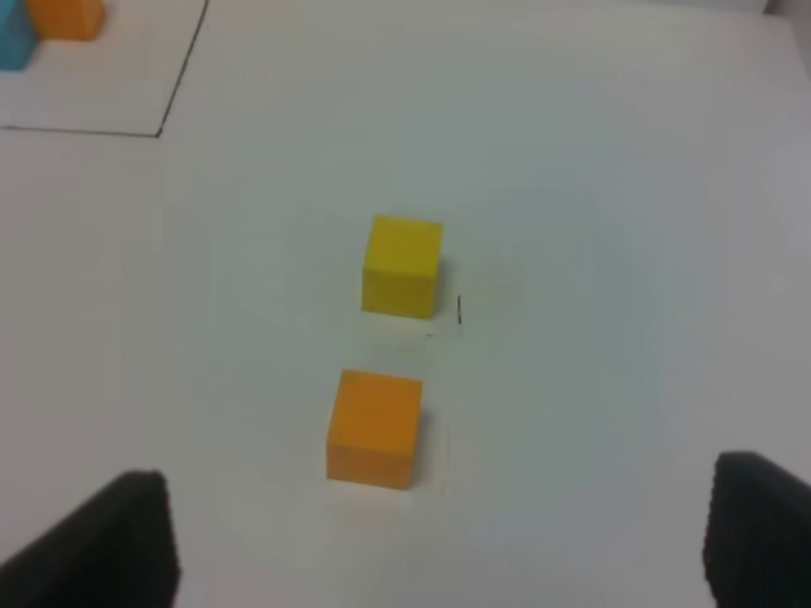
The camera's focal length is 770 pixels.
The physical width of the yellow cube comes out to 4 centimetres.
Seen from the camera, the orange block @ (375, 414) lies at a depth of 37 centimetres.
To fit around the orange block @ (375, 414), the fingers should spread 4 centimetres.
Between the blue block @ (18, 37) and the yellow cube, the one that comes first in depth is the yellow cube.
